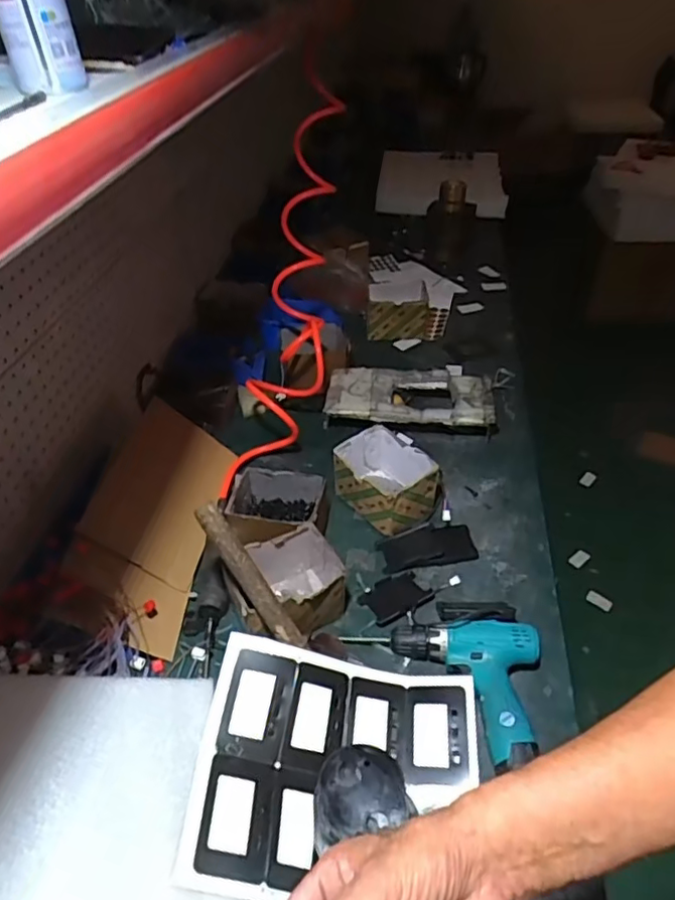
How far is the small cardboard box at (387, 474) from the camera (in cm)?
96.9
